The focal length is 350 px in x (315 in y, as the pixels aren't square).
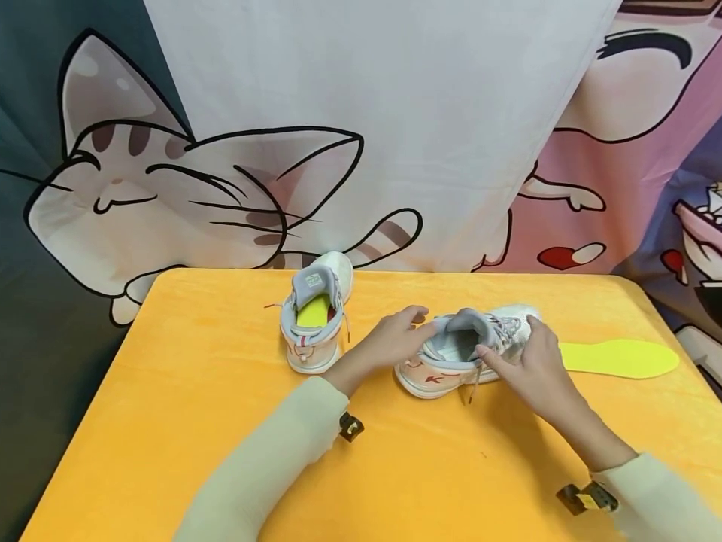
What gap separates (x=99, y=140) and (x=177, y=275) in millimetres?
329

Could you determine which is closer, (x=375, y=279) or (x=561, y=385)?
(x=561, y=385)

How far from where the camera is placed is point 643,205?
595mm

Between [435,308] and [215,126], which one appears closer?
[215,126]

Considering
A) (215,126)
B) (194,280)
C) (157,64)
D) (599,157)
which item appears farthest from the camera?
(194,280)

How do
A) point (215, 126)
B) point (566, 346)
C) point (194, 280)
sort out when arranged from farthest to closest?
1. point (194, 280)
2. point (566, 346)
3. point (215, 126)

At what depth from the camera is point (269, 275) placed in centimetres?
73.8

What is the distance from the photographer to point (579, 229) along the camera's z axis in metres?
0.677

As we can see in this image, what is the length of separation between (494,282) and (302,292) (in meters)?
0.398

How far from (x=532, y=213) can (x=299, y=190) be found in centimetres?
40.8

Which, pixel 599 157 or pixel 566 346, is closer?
pixel 599 157

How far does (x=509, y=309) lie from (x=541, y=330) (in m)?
0.142

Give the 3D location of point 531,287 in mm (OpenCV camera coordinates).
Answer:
(336, 36, 733)

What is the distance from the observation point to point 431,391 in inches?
21.80

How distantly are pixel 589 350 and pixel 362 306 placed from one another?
1.310 ft

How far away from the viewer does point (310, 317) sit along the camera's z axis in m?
0.626

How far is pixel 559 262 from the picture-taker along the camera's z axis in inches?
29.42

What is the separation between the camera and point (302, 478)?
49.5cm

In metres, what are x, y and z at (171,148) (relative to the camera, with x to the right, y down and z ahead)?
(-0.292, -0.209, 0.514)

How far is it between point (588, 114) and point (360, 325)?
496mm

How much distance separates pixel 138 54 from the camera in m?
0.406

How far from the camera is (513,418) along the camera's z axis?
556mm

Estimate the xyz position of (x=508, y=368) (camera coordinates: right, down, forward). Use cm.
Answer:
(18.4, 13.6, 46.1)
